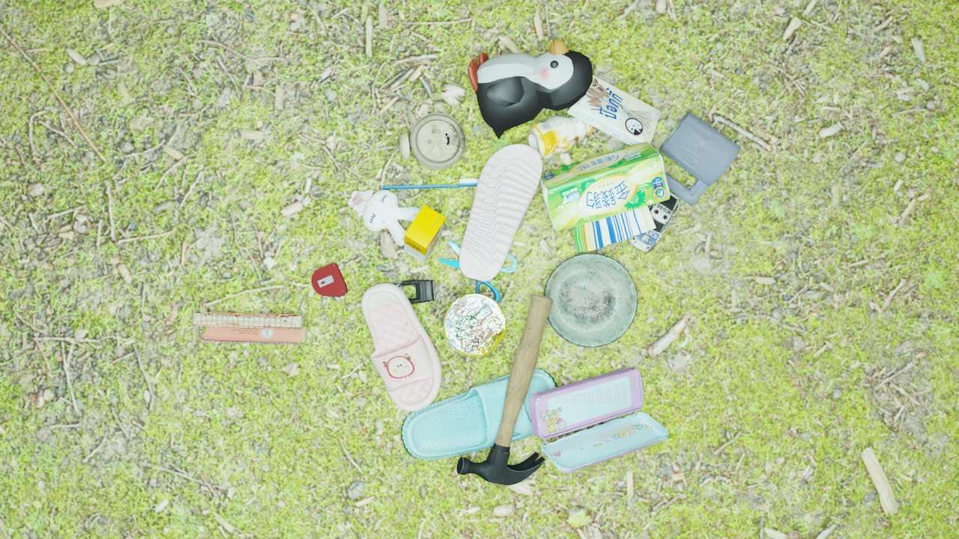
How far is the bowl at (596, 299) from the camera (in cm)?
116.2
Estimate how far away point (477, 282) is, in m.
1.169
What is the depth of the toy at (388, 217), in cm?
116.3
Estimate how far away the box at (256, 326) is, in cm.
114.4
